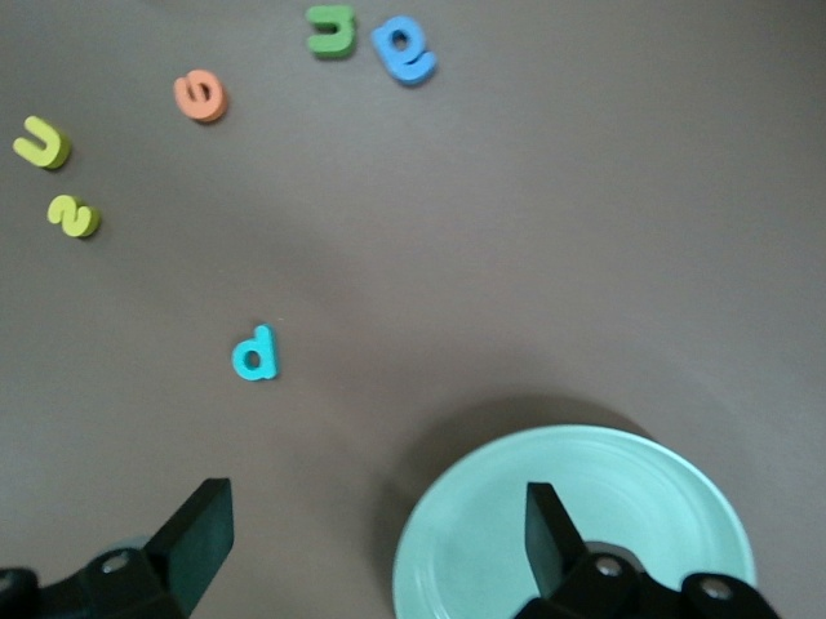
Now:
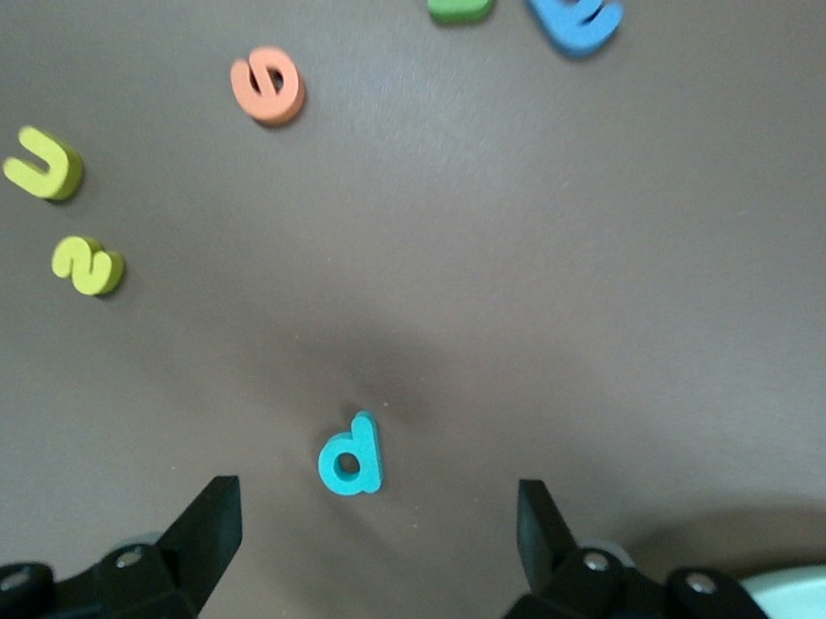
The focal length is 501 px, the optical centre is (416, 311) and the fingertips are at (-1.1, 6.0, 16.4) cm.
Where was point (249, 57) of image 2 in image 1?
[187, 76]
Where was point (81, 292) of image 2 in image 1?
[69, 234]
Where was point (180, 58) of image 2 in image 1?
[138, 74]
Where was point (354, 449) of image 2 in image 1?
[257, 348]
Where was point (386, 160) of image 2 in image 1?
[284, 148]
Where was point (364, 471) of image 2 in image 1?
[264, 363]
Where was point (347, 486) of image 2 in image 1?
[252, 374]
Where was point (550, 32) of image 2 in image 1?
[389, 68]
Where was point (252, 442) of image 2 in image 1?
[187, 343]
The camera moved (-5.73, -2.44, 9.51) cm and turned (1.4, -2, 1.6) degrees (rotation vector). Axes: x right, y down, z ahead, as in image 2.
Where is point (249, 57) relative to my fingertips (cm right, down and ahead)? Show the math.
Same point in image 1: (187, 76)
Lens distortion: small
Without the rotation = (187, 76) rotated by (-1.4, 2, -1.6) degrees = (204, 100)
Parallax in x = 204 − 249 = -45 px
Pixels from centre = 204 − 416 = -212 px
Depth = (focal length × move right − pixels from centre × move ahead) ÷ parallax = (501 × (-5.73) − (-212) × 9.51) ÷ (-45) = (-2870.73 − (-2016.12)) ÷ (-45) = -854.61 ÷ (-45) = 19.0 cm
Right of the camera = (x − centre x) × depth ÷ focal length = (249 − 416) × 19.0 ÷ 501 = -6.3 cm
Down from the camera = (y − centre y) × depth ÷ focal length = (57 − 311) × 19.0 ÷ 501 = -9.6 cm
From the fingertips = (right, down, depth) − fingertips = (-6.3, -9.6, 19.0) − (-1.1, 6.0, 16.4) = (-5.2, -15.6, 2.6) cm
Between the fingers? no
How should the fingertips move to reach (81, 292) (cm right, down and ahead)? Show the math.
Same point in image 1: (69, 234)
Lens distortion: small
Without the rotation = (69, 234) rotated by (-1.4, 2, -1.6) degrees = (94, 257)
Parallax in y = 257 − 292 = -35 px
Pixels from centre = 257 − 311 = -54 px
Depth = (focal length × move down − pixels from centre × move ahead) ÷ parallax = (501 × (-2.44) − (-54) × 9.51) ÷ (-35) = (-1222.44 − (-513.54)) ÷ (-35) = -708.9 ÷ (-35) = 20.3 cm
Right of the camera = (x − centre x) × depth ÷ focal length = (81 − 416) × 20.3 ÷ 501 = -13.6 cm
Down from the camera = (y − centre y) × depth ÷ focal length = (292 − 311) × 20.3 ÷ 501 = -0.8 cm
From the fingertips = (right, down, depth) − fingertips = (-13.6, -0.8, 20.3) − (-1.1, 6.0, 16.4) = (-12.5, -6.8, 3.9) cm
Between the fingers? no
